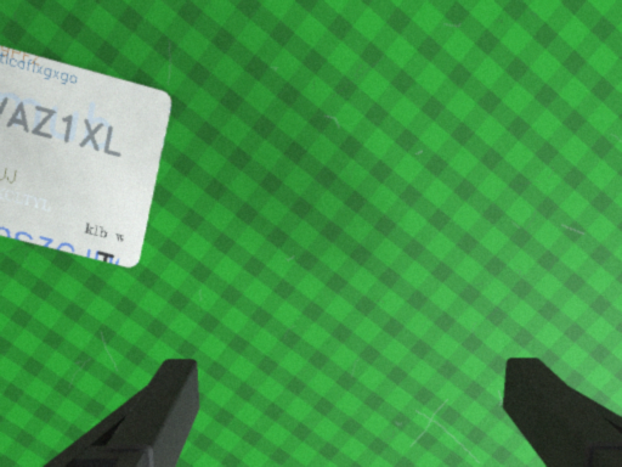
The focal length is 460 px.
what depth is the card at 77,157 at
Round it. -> 13 cm
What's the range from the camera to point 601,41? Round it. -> 13 cm
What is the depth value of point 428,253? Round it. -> 14 cm
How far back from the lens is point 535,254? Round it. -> 14 cm
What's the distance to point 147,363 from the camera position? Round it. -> 15 cm
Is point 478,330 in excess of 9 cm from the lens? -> yes
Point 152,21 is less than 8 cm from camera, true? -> no
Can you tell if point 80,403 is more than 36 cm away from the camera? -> no
